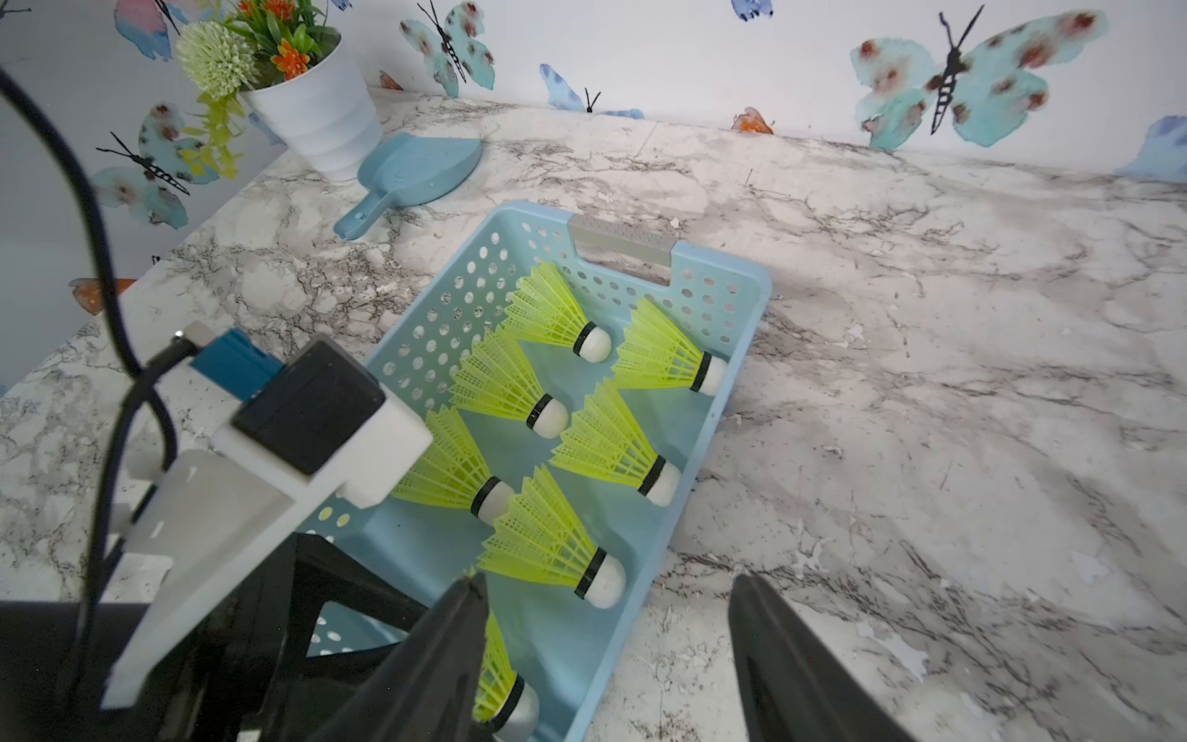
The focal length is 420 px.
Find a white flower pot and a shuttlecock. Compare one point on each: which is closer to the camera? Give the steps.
White flower pot: pixel (319, 109), depth ≈ 45.3 cm
Shuttlecock: pixel (541, 550), depth ≈ 25.0 cm
Depths: 25.0 < 45.3
Closer to the camera: shuttlecock
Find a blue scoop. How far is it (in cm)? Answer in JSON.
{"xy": [405, 179], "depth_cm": 50.2}
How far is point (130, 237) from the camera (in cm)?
53.6
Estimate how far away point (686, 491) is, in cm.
19.4
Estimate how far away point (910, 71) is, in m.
0.351
